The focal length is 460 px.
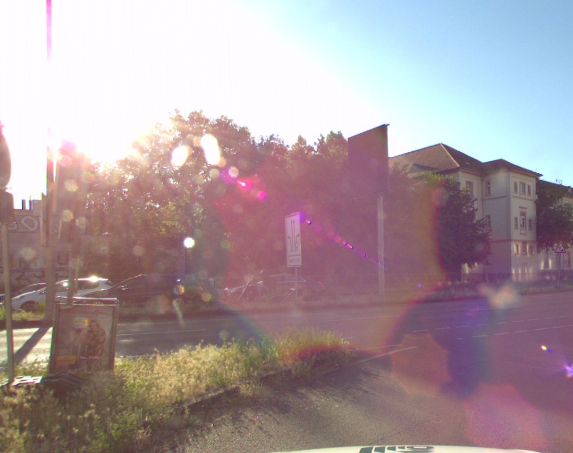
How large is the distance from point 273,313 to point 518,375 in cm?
1096

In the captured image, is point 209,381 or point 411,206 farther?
point 411,206

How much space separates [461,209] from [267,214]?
17933 millimetres

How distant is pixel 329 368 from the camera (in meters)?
7.17

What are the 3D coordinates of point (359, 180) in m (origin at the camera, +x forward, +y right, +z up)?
(20.04, 3.31, 2.00)

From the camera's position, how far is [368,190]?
19.4 meters

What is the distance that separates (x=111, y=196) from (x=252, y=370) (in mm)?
29754

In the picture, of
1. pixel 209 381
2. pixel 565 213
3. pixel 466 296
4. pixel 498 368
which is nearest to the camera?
pixel 209 381

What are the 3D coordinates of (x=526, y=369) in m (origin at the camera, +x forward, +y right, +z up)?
(6.42, 3.76, -2.20)

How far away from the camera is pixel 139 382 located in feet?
17.3

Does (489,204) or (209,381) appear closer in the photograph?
(209,381)

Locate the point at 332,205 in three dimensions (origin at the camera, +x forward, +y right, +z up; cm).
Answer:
(3421, 363, 152)

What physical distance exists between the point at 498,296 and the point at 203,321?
1441cm

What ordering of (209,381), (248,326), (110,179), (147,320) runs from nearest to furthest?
(209,381)
(248,326)
(147,320)
(110,179)

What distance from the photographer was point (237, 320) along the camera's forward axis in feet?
47.2

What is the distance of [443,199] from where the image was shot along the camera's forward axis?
4176 cm

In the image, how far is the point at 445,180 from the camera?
42.7 metres

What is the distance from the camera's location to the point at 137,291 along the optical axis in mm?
18546

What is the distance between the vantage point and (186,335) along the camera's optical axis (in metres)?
11.8

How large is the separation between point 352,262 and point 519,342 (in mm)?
29625

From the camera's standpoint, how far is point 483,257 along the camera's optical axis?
42.9 meters

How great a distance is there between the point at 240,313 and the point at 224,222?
30953 mm

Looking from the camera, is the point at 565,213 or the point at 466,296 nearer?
the point at 466,296
